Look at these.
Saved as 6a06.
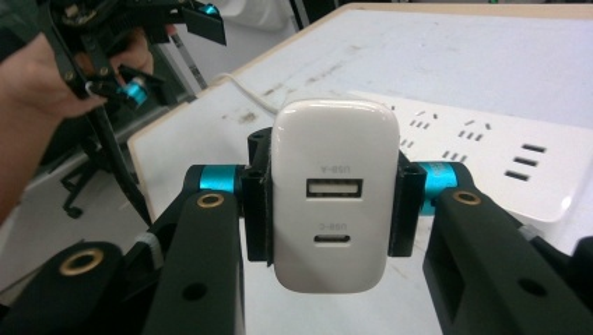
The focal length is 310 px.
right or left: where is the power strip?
right
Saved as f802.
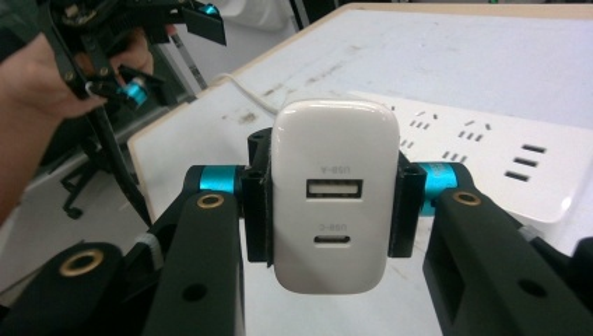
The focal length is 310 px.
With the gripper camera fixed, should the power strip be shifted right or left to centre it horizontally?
left
